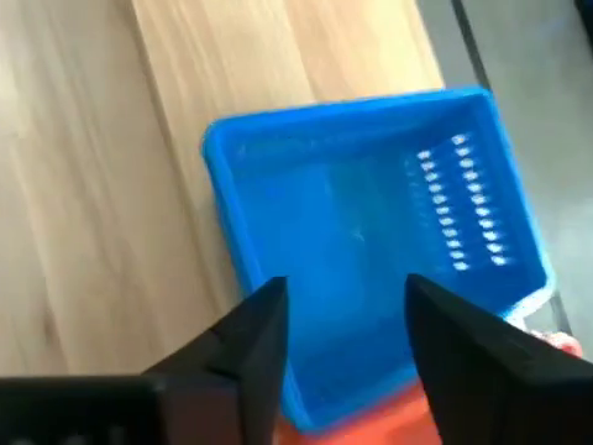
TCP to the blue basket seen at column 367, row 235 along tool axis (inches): 5.9
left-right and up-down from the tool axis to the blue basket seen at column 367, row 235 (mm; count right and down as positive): 25, 44
